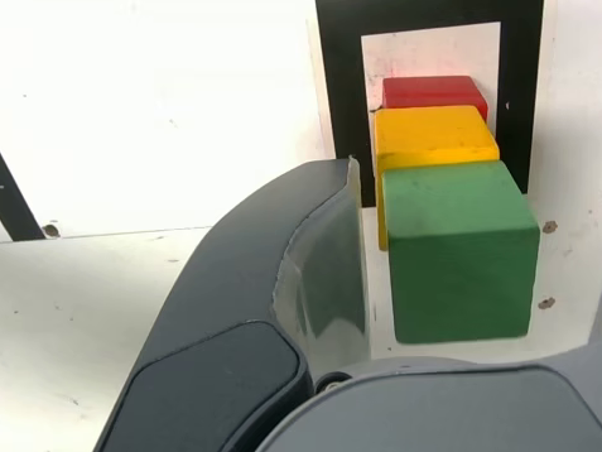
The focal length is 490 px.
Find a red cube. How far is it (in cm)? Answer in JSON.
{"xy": [452, 90], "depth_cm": 21.1}
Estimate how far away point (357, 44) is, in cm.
22.0
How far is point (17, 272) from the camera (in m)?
0.288
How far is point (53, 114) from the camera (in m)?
0.237
